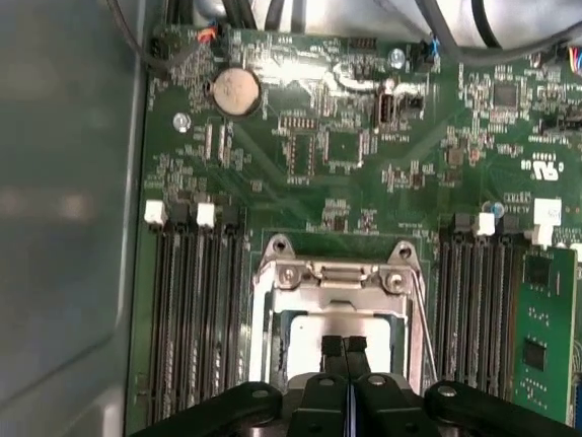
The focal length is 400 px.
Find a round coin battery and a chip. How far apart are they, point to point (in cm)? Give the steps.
Round coin battery: at (235, 90), depth ≈ 17.3 cm
Chip: at (305, 331), depth ≈ 16.8 cm
Gap across the image ≈ 10.6 cm
Depth gap = 17.3 - 16.8 = 0.5 cm
Straight-line distance = √(gap across the image² + depth gap²) = √(10.6² + 0.5²) = 10.6 cm
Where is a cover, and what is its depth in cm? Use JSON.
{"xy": [335, 277], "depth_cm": 17.3}
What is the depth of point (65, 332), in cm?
13.0
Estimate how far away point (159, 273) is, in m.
0.173
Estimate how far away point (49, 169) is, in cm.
11.8
